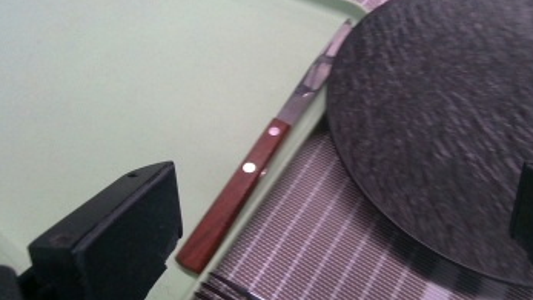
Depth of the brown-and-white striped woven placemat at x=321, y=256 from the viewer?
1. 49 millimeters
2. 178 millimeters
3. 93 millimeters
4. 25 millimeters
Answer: 2. 178 millimeters
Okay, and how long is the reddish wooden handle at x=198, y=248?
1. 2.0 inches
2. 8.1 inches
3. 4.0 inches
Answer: 3. 4.0 inches
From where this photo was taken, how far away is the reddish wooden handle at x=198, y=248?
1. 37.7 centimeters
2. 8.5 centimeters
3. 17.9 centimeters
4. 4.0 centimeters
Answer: 3. 17.9 centimeters
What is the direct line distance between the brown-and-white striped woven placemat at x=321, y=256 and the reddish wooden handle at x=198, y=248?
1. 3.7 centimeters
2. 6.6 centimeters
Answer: 2. 6.6 centimeters
